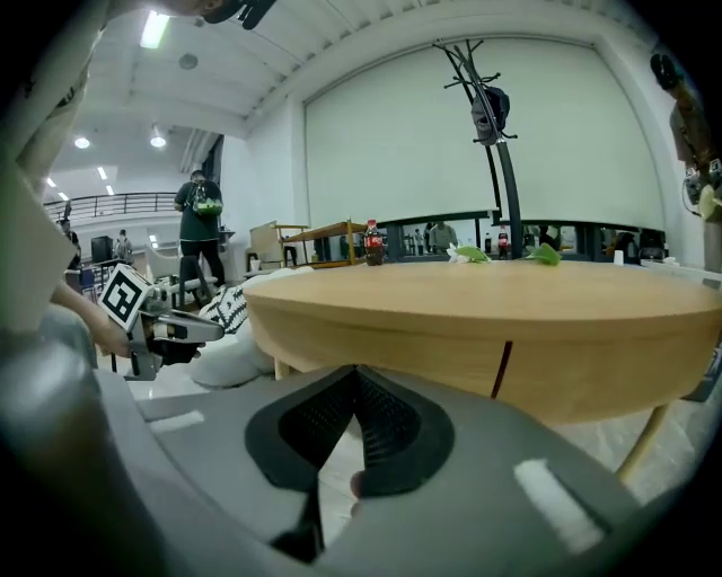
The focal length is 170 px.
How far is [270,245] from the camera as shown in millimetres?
1838

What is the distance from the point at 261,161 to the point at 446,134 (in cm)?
208.8

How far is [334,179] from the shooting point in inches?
58.51

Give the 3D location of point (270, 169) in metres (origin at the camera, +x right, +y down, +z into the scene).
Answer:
(-1.029, -1.303, 1.669)

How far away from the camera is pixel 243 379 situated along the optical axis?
21.35 inches

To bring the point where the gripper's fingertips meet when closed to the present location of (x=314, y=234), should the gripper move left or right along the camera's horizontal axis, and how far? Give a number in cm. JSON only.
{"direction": "left", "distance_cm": 26.8}

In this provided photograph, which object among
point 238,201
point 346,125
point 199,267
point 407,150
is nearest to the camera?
point 199,267

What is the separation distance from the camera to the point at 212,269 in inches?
64.54

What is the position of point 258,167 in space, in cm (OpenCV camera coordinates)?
(-128.1, -146.6, 179.0)

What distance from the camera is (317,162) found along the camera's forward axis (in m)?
1.548

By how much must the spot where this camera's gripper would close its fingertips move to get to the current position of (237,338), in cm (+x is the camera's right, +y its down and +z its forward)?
(-42.7, 15.5, 41.8)

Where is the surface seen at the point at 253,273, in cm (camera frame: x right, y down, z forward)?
(-84.8, -6.1, 126.0)

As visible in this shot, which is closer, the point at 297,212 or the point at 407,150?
the point at 407,150

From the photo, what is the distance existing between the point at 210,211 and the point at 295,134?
47.84 inches

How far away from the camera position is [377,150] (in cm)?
122.7

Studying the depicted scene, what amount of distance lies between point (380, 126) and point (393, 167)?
0.426 m

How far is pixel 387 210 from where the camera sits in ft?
4.249

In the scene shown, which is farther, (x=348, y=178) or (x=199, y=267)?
(x=348, y=178)

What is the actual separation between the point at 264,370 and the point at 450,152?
168.4 centimetres

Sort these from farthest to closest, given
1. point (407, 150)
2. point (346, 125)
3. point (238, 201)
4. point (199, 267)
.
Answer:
point (238, 201) > point (346, 125) > point (407, 150) > point (199, 267)

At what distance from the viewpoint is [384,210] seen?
1310 mm

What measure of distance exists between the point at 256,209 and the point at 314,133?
1150 millimetres

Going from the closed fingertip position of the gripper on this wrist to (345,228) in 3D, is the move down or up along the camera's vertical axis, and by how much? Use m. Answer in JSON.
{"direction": "up", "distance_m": 0.340}

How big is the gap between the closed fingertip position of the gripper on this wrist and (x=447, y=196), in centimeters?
130.4

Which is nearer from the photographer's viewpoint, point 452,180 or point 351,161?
point 452,180

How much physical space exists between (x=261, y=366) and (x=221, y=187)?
3.596 m

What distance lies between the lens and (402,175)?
1.178 m
